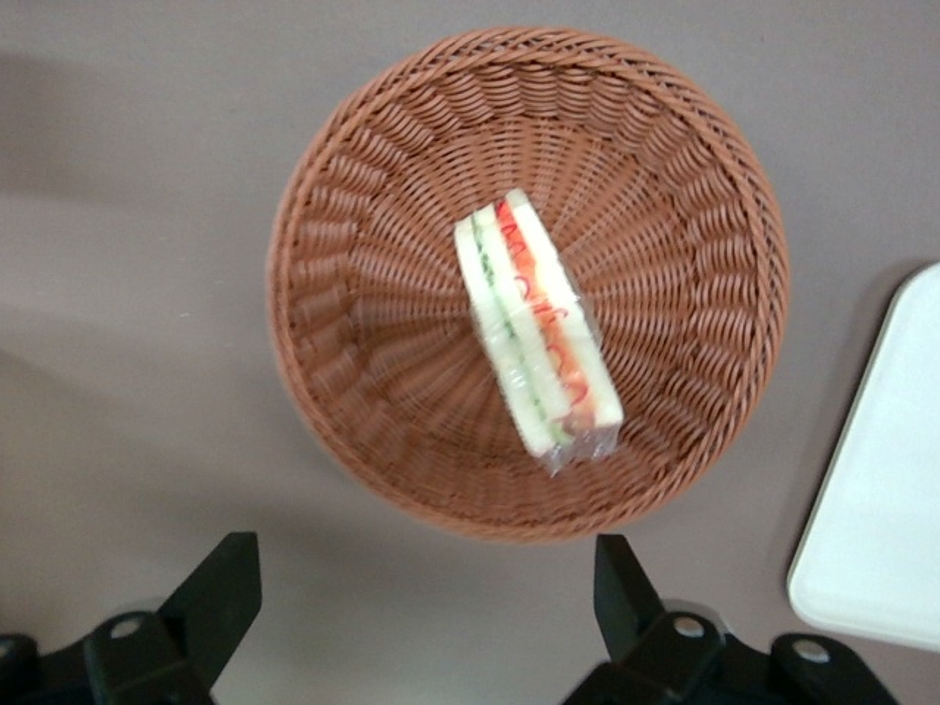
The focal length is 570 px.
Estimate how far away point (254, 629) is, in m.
0.460
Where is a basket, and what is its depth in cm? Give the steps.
Location: (648, 187)
Edge pixels: (269, 284), (787, 284)
Apparent size = 787 - 269 = 518 px
Physical size ~ 28.8 cm
Depth = focal length * physical size / apparent size = 570 * 28.8 / 518 = 31.7 cm
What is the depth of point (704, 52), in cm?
33.1
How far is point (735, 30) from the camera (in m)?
0.327
